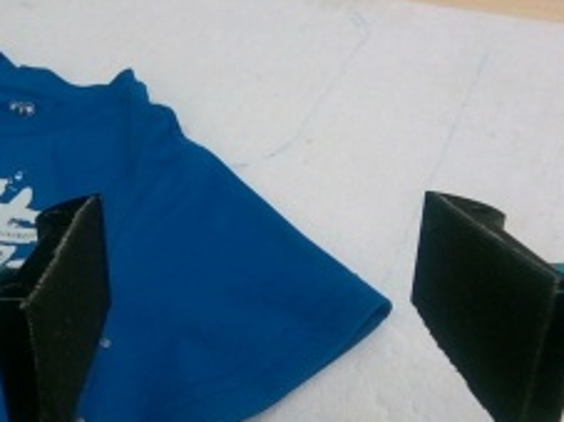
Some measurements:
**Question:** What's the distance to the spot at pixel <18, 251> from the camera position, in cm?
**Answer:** roughly 23.4cm

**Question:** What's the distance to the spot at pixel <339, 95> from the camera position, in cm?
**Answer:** roughly 31.3cm

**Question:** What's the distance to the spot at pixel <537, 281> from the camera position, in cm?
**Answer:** roughly 7.6cm

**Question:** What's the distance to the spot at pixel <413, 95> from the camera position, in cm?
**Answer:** roughly 31.0cm

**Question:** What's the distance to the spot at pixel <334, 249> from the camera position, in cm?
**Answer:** roughly 23.5cm

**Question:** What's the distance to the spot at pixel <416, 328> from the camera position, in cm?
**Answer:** roughly 20.7cm

